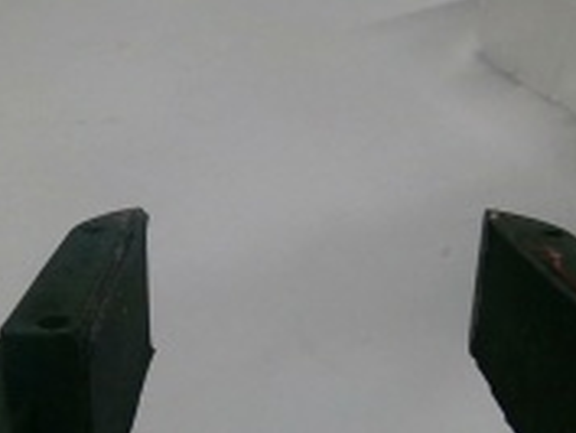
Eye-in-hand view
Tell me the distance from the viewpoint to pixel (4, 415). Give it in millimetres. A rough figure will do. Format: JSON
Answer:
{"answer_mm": 61}
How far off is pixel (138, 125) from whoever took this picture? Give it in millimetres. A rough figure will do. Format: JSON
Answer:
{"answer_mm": 312}
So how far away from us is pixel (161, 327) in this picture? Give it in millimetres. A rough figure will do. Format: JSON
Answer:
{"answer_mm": 228}
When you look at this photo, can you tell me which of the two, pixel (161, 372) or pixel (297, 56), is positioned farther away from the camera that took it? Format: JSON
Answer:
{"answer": "pixel (297, 56)"}
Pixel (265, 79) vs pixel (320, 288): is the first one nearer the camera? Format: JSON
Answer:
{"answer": false}
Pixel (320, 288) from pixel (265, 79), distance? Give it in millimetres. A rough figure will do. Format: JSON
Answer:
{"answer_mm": 139}
